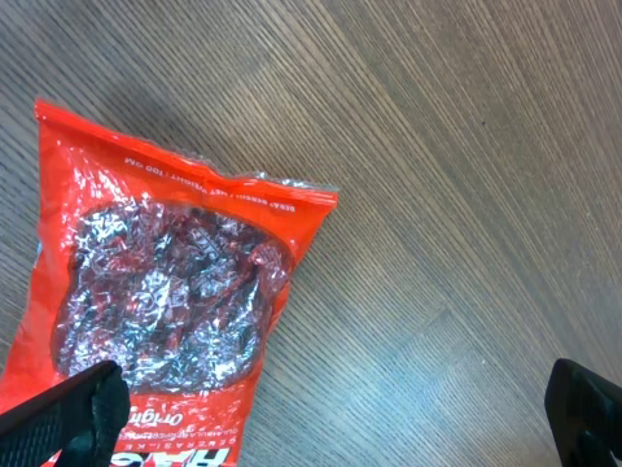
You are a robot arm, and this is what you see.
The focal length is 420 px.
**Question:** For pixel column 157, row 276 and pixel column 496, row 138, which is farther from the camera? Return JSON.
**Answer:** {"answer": "pixel column 496, row 138"}

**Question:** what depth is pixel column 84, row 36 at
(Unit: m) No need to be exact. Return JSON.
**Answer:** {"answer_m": 0.16}

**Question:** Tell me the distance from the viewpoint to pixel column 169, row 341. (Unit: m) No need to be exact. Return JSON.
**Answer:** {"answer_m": 0.16}

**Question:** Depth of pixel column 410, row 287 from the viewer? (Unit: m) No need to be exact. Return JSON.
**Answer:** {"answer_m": 0.23}

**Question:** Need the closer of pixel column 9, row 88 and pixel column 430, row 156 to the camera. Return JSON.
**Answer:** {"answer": "pixel column 9, row 88"}

